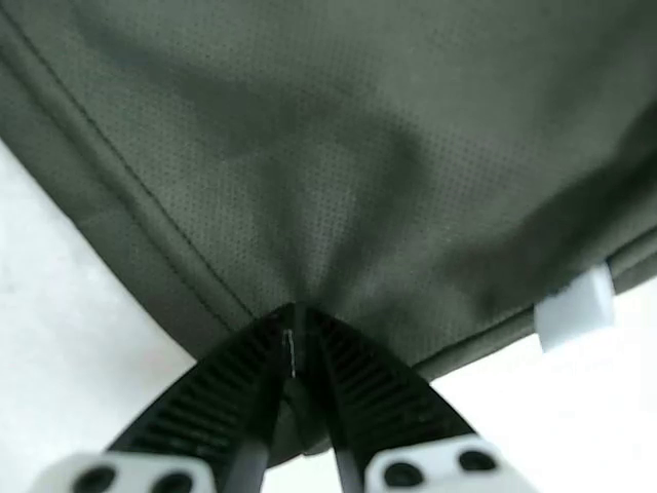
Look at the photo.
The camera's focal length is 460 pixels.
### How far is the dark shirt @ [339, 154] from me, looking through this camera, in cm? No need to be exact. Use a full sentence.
From the viewpoint of this photo, the dark shirt @ [339, 154] is 12 cm away.

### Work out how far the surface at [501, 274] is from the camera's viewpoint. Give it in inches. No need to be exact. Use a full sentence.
Looking through the camera, the surface at [501, 274] is about 5 in away.

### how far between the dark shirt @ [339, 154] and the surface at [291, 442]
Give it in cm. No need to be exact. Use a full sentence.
The segment joining the dark shirt @ [339, 154] and the surface at [291, 442] has a length of 8 cm.

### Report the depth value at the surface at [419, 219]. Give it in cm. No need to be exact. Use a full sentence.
Looking through the camera, the surface at [419, 219] is about 12 cm away.

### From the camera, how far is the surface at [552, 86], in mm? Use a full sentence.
Measured from the camera, the surface at [552, 86] is 111 mm away.

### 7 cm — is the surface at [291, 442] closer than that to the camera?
No.

